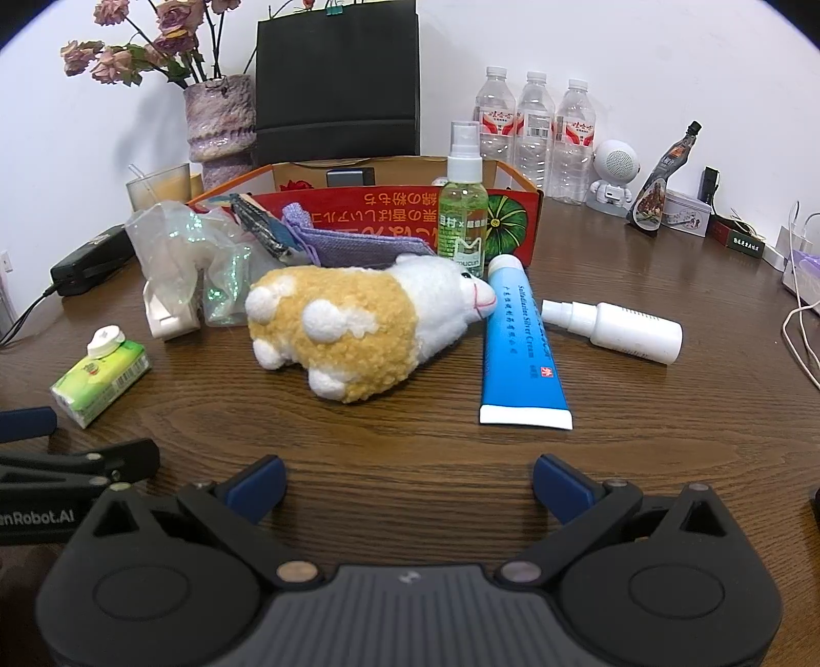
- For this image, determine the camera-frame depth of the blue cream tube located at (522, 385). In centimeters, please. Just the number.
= 18.1
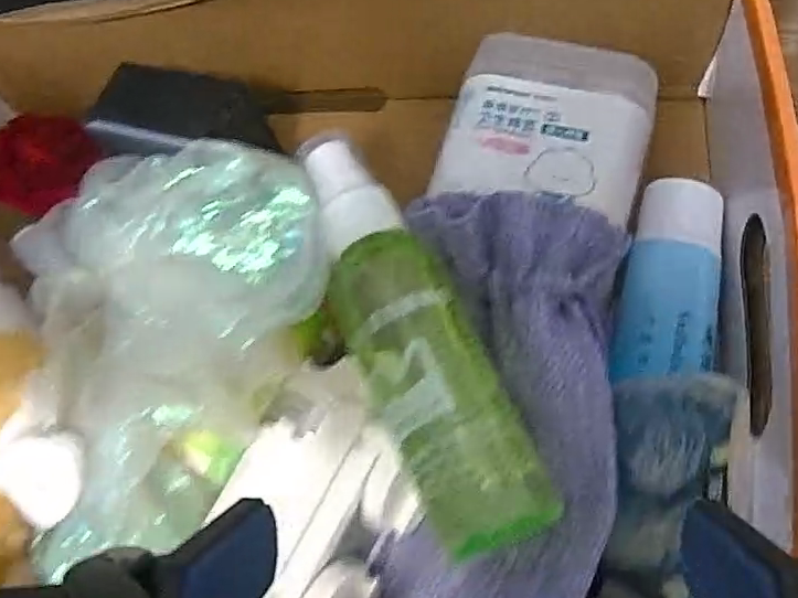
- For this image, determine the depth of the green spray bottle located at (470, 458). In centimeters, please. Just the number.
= 19.2
